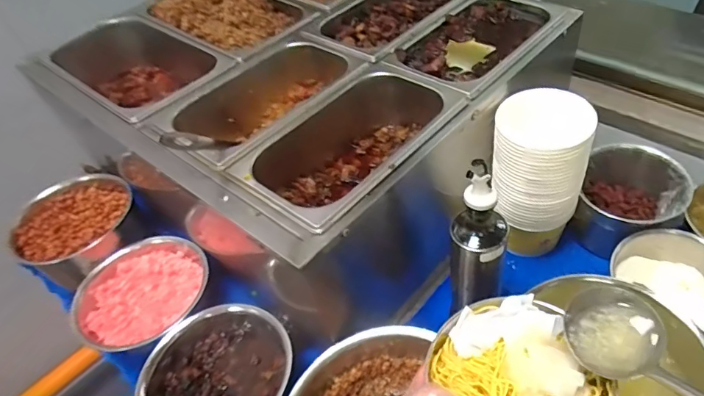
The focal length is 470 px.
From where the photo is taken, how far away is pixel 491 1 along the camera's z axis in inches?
28.41

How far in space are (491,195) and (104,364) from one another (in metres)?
1.33

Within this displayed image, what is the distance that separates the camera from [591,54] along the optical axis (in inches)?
41.11

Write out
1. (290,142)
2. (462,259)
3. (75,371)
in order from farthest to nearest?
1. (75,371)
2. (290,142)
3. (462,259)

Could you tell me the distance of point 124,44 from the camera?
0.90 m

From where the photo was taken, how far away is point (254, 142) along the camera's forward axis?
1.847ft

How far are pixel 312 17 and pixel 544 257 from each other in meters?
0.54

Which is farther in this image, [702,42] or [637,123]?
[702,42]

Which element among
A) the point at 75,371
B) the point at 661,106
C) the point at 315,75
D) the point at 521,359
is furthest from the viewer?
the point at 75,371

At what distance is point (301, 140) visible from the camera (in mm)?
599

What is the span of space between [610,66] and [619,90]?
0.429ft

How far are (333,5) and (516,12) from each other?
303 millimetres

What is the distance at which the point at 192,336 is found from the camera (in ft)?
2.11

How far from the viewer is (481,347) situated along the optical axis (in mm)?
404

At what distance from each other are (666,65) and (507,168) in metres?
0.65

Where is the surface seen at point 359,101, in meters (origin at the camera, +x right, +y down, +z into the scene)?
(0.013, -0.127, 0.636)

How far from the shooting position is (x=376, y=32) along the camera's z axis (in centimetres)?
72.4

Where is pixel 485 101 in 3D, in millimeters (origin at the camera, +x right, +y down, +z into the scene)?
(167, -120, 571)

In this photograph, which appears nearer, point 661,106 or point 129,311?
point 129,311

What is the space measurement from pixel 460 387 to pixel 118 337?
0.47 m

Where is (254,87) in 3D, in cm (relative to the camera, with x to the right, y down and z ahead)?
(-13.3, -15.4, 69.9)

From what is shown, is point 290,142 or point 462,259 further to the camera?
point 290,142

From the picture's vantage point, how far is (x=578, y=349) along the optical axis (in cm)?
35.4
